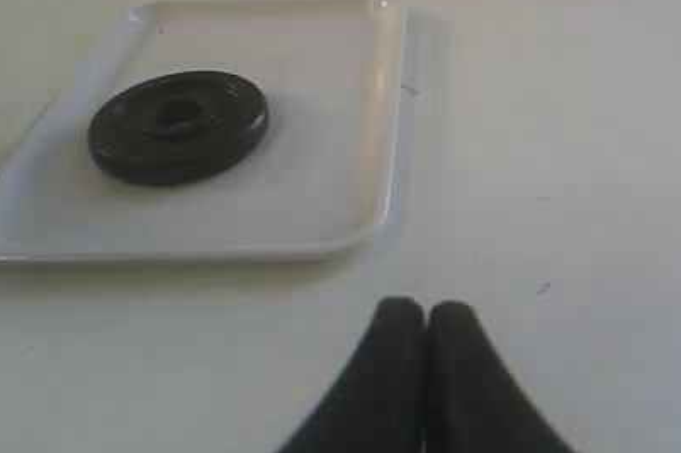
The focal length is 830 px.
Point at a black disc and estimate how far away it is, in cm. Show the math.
Pixel: (177, 128)
Endpoints: (89, 146), (267, 110)
Span in pixels = √((267 − 89)² + (146 − 110)²) = 182 px
Actual span ≈ 8.8 cm
Distance = focal length × actual span ÷ span in pixels = 830 × 8.8 ÷ 182 = 40.1 cm
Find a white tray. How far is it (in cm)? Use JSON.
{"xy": [309, 194], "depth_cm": 39.7}
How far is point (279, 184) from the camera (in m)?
0.406
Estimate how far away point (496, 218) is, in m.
0.376
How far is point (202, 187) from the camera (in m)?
0.407
